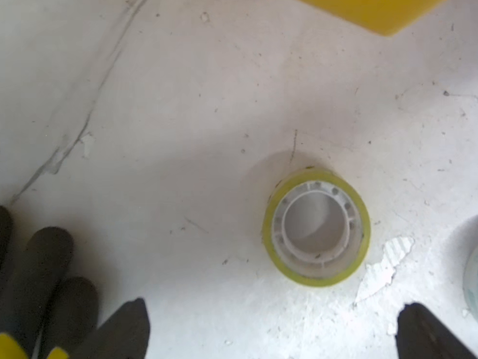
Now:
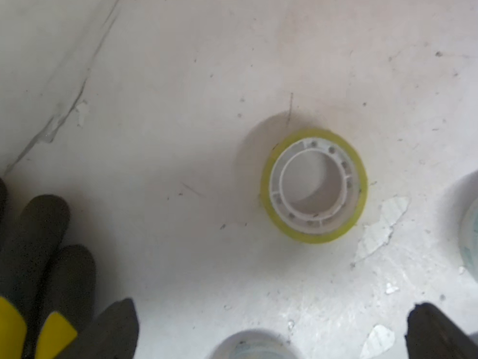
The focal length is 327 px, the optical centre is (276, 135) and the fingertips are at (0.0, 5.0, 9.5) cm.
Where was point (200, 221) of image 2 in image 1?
[202, 256]
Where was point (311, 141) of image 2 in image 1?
[314, 183]
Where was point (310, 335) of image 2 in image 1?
out of view
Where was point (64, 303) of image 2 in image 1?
[66, 336]
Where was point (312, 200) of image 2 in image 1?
[314, 238]
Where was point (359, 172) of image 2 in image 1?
[362, 216]
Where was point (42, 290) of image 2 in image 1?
[46, 323]
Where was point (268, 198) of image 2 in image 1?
[270, 238]
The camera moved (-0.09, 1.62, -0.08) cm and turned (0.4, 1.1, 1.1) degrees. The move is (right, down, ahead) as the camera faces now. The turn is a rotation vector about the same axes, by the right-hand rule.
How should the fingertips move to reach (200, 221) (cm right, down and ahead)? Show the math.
Match in image 1: (202, 256)
Lens distortion: small, but non-square pixels can throw off triangulation
Depth ~ 14.7 cm
Right of the camera ~ -3.4 cm
Down from the camera ~ 3.6 cm
From the fingertips = (right, down, depth) - fingertips = (-3.4, 3.6, 14.7) - (0.0, 5.0, 9.5) = (-3.4, -1.4, 5.2) cm
Between the fingers? no
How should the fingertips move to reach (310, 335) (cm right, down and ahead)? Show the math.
Match in image 1: out of view, so can't triangulate
Depth ~ 14.5 cm
Right of the camera ~ 1.5 cm
Down from the camera ~ 8.3 cm
From the fingertips = (right, down, depth) - fingertips = (1.5, 8.3, 14.5) - (0.0, 5.0, 9.5) = (1.5, 3.3, 5.0) cm
Between the fingers? no
